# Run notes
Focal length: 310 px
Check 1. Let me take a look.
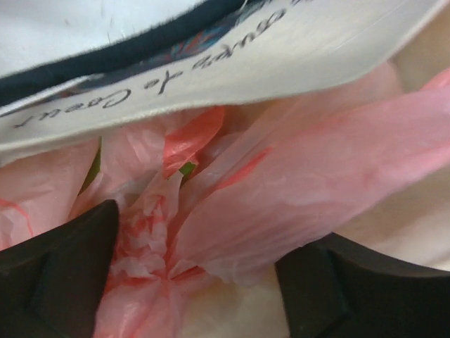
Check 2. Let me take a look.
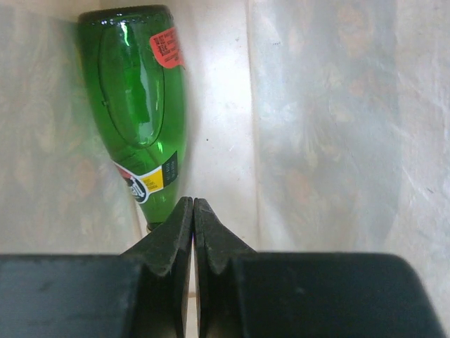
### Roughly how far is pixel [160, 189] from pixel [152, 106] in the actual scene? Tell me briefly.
The distance separating pixel [160, 189] and pixel [152, 106] is roughly 6.5 centimeters.

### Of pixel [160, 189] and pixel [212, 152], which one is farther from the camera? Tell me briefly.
Out of pixel [212, 152] and pixel [160, 189], the one further from the camera is pixel [212, 152].

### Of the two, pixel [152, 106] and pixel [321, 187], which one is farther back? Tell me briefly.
Of pixel [152, 106] and pixel [321, 187], the one with the larger depth is pixel [321, 187].

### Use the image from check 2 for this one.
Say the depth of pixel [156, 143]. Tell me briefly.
The range from the camera to pixel [156, 143] is 21.5 centimeters.

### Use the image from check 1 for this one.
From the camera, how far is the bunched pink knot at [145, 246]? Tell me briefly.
The bunched pink knot at [145, 246] lies at roughly 11.9 centimeters from the camera.

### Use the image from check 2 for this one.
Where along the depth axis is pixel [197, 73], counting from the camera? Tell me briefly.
The camera sees pixel [197, 73] at a depth of 24.9 centimeters.

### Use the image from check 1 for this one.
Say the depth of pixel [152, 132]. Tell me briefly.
Measured from the camera, pixel [152, 132] is 12.5 centimeters away.

